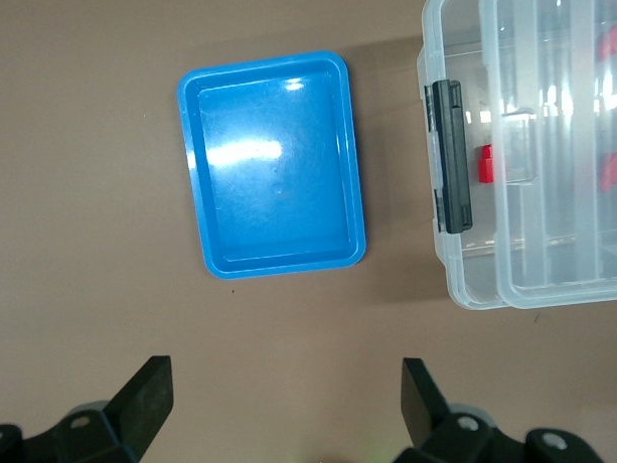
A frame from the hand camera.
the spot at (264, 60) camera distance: 586 mm
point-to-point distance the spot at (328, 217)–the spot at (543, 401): 501 mm
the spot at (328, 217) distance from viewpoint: 647 mm
